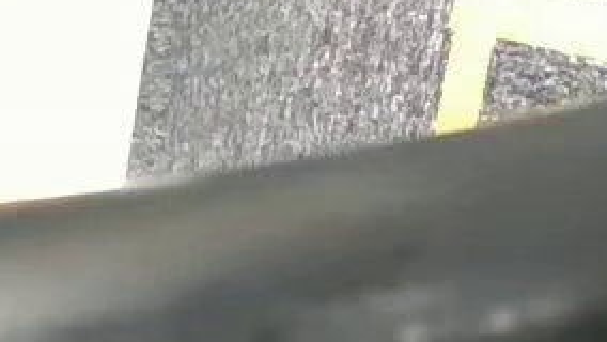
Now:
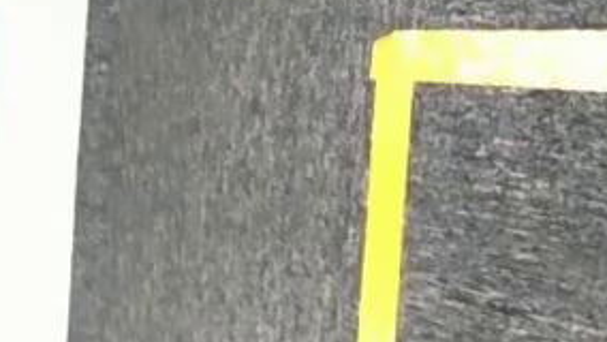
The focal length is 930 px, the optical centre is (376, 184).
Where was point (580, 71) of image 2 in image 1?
out of view
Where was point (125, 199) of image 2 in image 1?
[185, 109]
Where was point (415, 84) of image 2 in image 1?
[496, 40]
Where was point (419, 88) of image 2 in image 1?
[500, 45]
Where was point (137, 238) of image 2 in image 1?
[194, 151]
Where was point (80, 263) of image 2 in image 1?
[135, 167]
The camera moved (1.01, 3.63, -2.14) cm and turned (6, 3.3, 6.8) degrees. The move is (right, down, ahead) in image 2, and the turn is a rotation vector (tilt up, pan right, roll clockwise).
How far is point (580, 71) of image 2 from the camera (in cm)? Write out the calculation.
Match in image 1: out of view, so can't triangulate
Depth by eye ~ 62.5 cm
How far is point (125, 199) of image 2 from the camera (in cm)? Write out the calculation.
Match in image 1: (185, 109)
Lens distortion: small
Corrected for the turn = (185, 109) rotated by (-6, -3.3, -6.8) degrees = (127, 233)
Disparity in y = 233 - 199 = 34 px
Pixels from centre = 233 - 184 = 49 px
Depth = (focal length * move down - pixels from centre * move ahead) / disparity = (930 * 3.63 - 49 * (-2.14)) / 34 = (3375.9 - (-104.86)) / 34 = 3480.76 / 34 = 102.4 cm
